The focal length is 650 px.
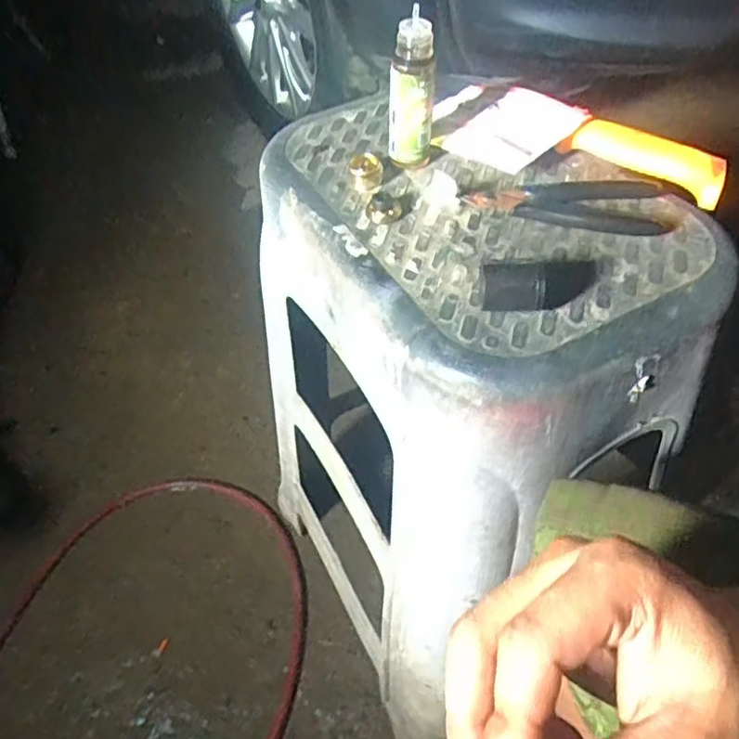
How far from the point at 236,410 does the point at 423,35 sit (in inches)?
29.56

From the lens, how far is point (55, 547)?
3.087ft

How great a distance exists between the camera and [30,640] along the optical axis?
858mm

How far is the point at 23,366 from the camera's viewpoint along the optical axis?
3.588 ft

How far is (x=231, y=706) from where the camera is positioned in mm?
789

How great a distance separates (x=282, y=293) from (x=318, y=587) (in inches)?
18.81

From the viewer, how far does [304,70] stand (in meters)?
1.228

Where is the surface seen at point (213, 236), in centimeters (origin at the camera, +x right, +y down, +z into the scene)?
(-33.0, -28.3, 137.0)

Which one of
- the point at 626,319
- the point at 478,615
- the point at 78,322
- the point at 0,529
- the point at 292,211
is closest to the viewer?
the point at 478,615

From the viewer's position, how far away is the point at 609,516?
1.160 feet

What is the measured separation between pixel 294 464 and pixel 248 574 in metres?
0.210

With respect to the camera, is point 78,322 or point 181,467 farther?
point 78,322

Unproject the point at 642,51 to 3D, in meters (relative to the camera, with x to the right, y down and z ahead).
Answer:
(0.369, -0.429, 0.872)

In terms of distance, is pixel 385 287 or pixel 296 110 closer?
pixel 385 287

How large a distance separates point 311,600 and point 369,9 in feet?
2.675

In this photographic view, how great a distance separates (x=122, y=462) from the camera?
3.354 feet

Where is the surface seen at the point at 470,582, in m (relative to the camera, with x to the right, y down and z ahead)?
(0.071, 0.151, 0.457)

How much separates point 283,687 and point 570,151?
0.690 metres

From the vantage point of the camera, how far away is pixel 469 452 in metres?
0.384

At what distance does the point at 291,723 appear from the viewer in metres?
0.774

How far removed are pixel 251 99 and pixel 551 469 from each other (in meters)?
1.344

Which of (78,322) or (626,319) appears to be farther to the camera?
(78,322)

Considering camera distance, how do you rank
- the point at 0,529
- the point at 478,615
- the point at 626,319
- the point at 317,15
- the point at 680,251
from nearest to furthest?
the point at 478,615, the point at 626,319, the point at 680,251, the point at 0,529, the point at 317,15
